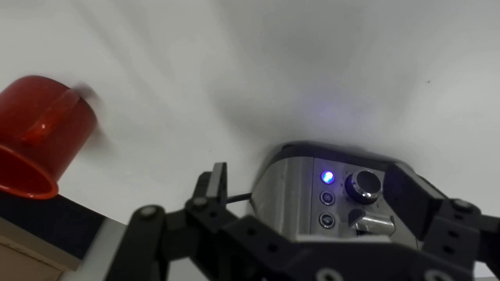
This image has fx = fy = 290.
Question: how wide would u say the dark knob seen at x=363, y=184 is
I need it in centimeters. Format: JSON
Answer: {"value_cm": 2.6}

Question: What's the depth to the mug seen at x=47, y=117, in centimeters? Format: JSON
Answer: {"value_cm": 23.4}

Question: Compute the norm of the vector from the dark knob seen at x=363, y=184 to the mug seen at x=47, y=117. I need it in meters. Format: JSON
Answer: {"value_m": 0.257}

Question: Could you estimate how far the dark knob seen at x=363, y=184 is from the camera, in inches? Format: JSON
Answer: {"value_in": 8.6}

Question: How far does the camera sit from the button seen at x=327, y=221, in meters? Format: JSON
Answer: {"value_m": 0.213}

